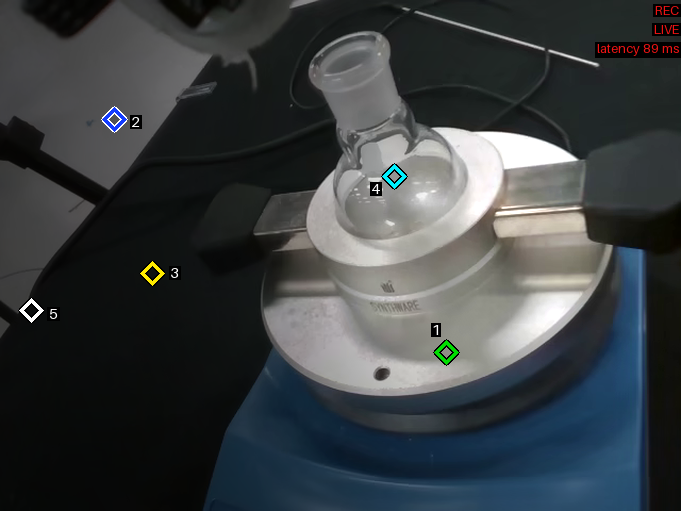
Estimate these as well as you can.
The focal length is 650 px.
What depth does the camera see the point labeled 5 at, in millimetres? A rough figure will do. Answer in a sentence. It's 507 millimeters away.
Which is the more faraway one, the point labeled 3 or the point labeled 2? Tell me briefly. the point labeled 2
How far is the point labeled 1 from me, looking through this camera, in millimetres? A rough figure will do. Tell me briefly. Maybe 233 millimeters.
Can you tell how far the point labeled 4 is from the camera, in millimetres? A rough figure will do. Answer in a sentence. The point labeled 4 sits about 247 millimeters away.
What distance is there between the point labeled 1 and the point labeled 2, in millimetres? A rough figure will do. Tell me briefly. ~1970 millimeters
